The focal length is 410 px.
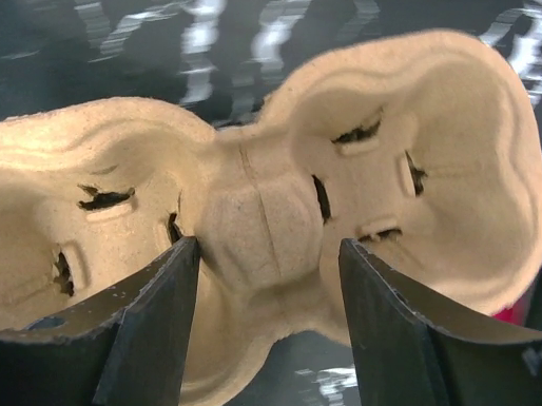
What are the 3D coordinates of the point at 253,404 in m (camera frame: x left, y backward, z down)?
(0.009, -0.223, 0.108)

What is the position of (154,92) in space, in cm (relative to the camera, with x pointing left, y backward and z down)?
(5.5, -19.4, -5.3)

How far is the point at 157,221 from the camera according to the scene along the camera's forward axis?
16.1cm

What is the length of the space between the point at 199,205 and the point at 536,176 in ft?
0.406

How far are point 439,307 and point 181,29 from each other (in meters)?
0.168

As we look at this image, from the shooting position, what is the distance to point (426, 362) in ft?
0.216

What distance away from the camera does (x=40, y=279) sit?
0.150m

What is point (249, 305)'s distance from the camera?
142 mm

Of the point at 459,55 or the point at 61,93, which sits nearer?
the point at 459,55

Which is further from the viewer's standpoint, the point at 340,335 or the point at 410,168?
the point at 410,168

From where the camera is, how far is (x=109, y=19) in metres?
0.187

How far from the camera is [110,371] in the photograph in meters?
0.070

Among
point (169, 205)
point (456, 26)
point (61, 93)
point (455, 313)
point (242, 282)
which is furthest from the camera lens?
point (456, 26)

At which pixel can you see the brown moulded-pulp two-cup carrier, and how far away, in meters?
(438, 146), 0.170 meters

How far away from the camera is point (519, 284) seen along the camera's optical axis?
0.151 meters

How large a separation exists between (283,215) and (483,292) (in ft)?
0.272

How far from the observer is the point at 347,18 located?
205 mm

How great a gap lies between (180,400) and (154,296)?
0.061m
